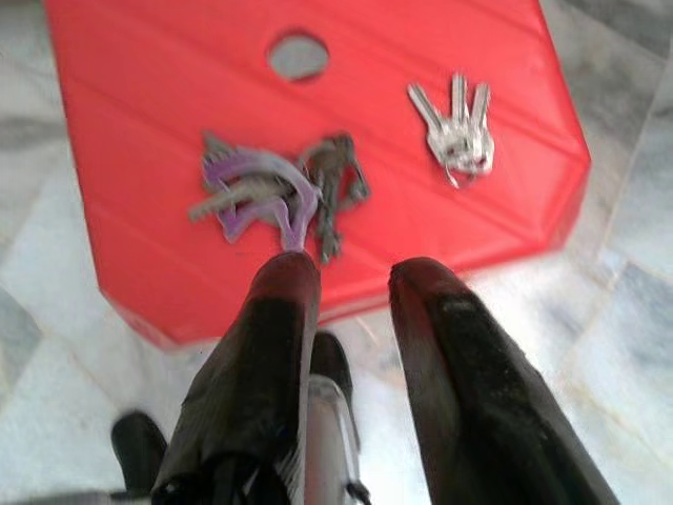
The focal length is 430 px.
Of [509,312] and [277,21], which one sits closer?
[277,21]

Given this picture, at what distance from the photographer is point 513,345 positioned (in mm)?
65

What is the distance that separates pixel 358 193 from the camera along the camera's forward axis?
221mm

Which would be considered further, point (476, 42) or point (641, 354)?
point (641, 354)

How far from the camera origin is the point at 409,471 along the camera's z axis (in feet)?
2.035

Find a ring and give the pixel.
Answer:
(454, 132)

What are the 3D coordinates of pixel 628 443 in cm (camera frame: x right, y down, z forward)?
(43.2, 29.7, 61.6)

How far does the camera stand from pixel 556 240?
0.221m

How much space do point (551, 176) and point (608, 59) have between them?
0.630 meters

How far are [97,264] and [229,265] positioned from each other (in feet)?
0.244

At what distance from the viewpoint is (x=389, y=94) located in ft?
0.748

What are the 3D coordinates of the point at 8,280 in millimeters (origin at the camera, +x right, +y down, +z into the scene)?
(-539, 64, 698)

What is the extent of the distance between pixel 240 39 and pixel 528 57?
15.8 cm

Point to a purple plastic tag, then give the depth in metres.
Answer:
(304, 209), 0.207 metres

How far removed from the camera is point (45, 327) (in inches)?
26.88

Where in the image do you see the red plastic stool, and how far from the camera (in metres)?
(158, 95), 0.238 metres

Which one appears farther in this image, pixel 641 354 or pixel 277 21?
pixel 641 354

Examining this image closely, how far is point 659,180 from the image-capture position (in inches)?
25.87

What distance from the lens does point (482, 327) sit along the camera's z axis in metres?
0.066

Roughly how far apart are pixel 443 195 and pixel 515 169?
0.040 meters
